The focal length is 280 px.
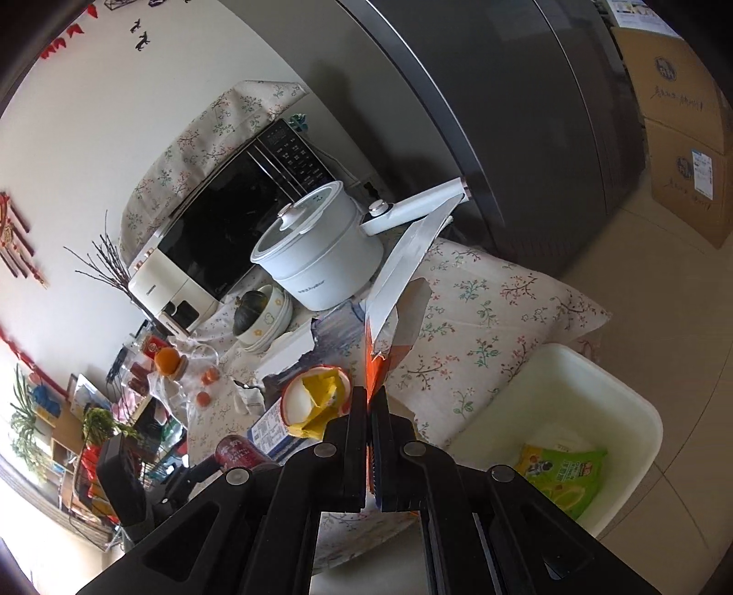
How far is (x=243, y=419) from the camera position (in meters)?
0.518

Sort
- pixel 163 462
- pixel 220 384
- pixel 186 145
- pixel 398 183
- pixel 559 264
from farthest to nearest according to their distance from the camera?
pixel 163 462
pixel 398 183
pixel 220 384
pixel 559 264
pixel 186 145

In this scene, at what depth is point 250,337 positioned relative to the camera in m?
0.582

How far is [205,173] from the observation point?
1.645 ft

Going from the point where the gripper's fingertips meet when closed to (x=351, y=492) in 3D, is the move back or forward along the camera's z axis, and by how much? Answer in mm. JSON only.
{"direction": "back", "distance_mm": 62}

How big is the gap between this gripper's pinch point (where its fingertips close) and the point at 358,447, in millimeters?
46

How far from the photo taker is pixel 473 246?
639mm

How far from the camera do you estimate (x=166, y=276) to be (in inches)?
26.63

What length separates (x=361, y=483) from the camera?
70 mm

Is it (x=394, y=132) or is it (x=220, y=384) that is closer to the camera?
(x=394, y=132)

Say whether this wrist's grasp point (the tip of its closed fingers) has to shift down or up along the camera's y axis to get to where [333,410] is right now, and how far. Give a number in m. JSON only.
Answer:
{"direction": "down", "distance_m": 0.072}

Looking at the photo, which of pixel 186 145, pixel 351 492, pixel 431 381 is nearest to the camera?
pixel 351 492

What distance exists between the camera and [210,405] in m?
0.637

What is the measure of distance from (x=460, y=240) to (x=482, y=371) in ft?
1.526

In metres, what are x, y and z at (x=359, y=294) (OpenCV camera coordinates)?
(-0.016, -0.052, 0.541)

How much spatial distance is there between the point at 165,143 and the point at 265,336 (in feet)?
2.696

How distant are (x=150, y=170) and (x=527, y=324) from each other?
31.20 inches

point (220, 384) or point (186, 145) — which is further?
point (220, 384)

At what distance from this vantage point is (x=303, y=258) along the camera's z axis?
1.517ft

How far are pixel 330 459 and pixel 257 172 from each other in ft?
2.199

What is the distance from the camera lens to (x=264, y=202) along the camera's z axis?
2.005 feet

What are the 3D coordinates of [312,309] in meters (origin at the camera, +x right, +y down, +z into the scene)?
(-0.115, -0.025, 0.571)

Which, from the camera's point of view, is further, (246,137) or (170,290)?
(170,290)

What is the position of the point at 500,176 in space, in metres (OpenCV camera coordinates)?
(0.230, -0.253, 0.406)

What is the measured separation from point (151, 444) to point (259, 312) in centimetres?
104.4

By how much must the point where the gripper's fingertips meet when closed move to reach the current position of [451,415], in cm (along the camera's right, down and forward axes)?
(9.0, 6.7, 15.8)

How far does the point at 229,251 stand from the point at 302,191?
0.778 feet
